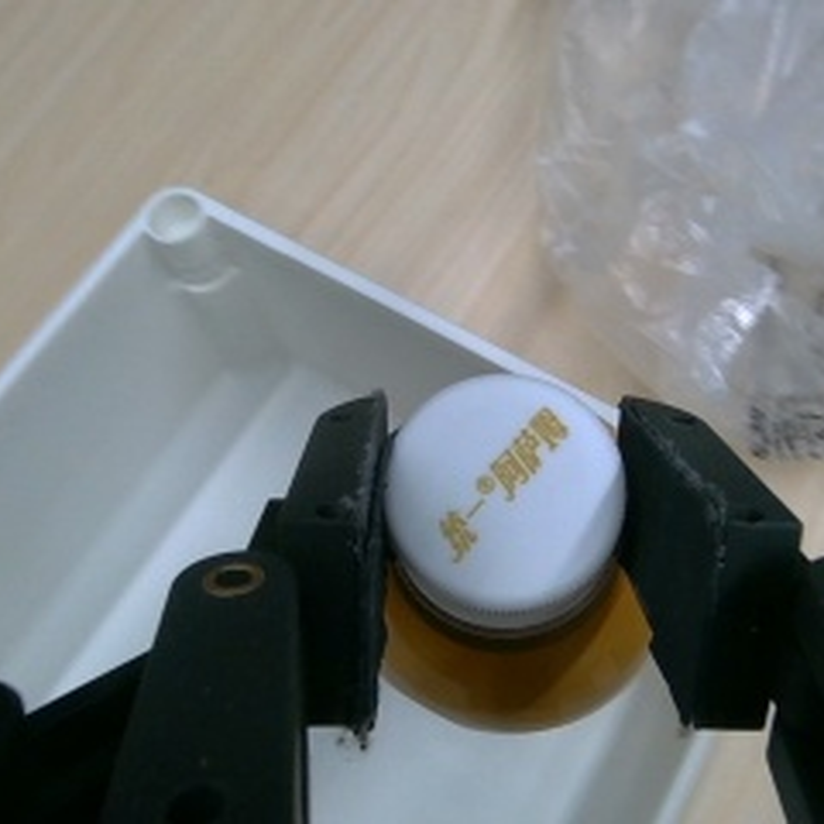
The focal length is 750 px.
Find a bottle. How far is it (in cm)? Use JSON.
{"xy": [513, 609], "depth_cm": 8.6}
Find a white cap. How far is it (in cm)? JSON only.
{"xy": [506, 485], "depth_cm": 9.0}
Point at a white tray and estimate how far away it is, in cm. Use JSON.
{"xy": [115, 461], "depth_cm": 25.1}
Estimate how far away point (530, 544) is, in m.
0.088
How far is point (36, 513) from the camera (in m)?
0.229
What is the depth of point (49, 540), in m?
0.240
